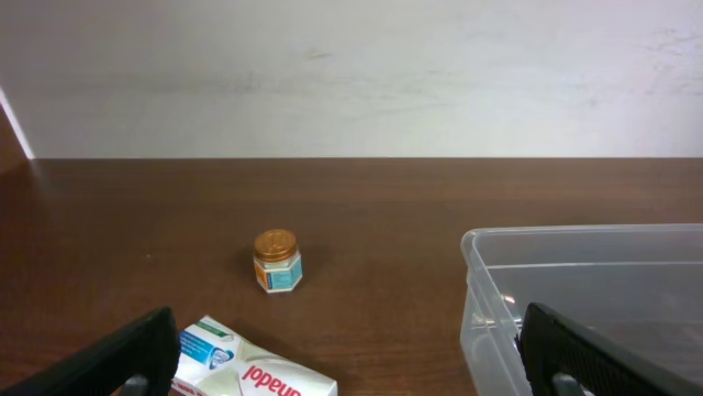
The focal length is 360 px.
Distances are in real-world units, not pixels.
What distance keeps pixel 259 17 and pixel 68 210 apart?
1.244 ft

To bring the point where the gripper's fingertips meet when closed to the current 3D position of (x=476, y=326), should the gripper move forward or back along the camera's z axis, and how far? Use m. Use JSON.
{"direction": "forward", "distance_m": 0.176}

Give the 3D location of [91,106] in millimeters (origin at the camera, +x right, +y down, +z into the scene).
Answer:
(-433, -154, 586)

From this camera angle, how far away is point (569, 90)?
1.898 ft

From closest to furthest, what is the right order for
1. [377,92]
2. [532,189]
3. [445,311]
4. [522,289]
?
1. [522,289]
2. [445,311]
3. [532,189]
4. [377,92]

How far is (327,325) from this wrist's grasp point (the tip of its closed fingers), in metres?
0.23

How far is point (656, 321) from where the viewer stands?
0.31 meters

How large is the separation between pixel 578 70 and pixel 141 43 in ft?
2.25

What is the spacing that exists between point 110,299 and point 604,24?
734mm

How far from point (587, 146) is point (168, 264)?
26.74 inches

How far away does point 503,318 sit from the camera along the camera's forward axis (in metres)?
0.19

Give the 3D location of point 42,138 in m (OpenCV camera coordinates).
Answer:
(-0.539, -0.106, 0.613)

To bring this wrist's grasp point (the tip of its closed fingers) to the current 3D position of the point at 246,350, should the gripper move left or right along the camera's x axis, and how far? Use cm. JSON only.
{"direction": "left", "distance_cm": 7.4}

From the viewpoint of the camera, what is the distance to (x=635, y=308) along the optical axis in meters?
0.30

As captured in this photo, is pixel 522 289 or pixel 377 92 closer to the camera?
pixel 522 289

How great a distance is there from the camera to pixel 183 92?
0.58 meters

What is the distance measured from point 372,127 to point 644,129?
0.47 metres

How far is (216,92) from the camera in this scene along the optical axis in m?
0.58

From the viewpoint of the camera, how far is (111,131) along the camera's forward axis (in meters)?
0.61

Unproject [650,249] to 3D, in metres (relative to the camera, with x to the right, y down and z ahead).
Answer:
(0.234, 0.039, 0.277)

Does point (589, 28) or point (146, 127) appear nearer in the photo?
point (589, 28)

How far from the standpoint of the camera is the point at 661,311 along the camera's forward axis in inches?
12.07

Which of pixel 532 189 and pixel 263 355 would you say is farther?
pixel 532 189

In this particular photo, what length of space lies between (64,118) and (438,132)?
25.00 inches

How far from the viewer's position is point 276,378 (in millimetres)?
233

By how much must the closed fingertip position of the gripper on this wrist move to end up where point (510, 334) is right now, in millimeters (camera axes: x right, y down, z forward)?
(82, 36, 88)

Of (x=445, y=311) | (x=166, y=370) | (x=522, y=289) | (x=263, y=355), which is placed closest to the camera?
(x=166, y=370)
